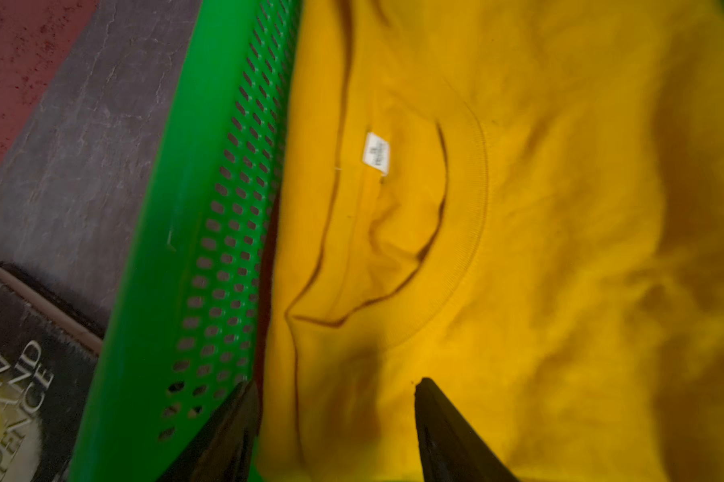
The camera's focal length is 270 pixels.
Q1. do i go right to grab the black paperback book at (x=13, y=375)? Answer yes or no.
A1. no

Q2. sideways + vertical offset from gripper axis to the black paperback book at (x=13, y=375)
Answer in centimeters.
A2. left: 21.4 centimeters, then down: 7.0 centimeters

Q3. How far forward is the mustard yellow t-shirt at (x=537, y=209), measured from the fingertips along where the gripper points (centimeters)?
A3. 5.4 centimeters

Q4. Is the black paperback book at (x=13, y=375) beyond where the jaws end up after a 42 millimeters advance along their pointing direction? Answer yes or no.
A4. yes

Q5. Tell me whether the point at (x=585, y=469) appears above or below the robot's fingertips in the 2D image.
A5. below

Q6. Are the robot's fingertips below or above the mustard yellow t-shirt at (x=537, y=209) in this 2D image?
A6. below

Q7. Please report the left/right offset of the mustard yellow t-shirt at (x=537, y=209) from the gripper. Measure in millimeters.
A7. right: 93 millimeters

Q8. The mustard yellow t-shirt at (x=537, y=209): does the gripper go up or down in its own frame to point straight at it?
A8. up

